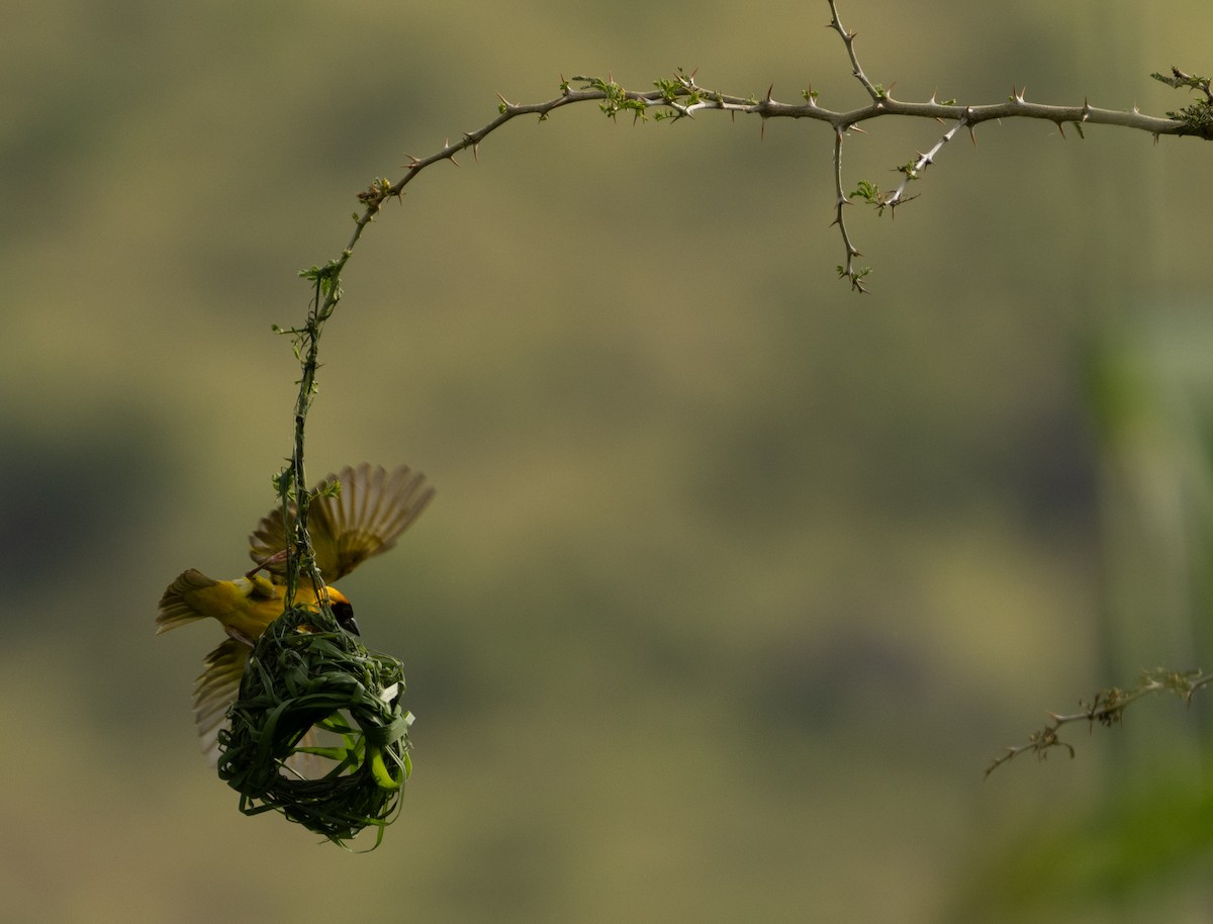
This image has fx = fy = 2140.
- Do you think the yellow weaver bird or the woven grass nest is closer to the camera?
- The woven grass nest.
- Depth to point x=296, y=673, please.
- 1.20m.
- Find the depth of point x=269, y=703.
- 1.20m.
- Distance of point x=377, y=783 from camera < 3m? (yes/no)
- Yes.
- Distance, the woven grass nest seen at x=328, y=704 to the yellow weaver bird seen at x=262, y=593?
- 0.23m.
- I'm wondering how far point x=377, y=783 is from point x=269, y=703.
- 0.08m.
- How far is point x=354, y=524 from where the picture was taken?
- 1.42m.
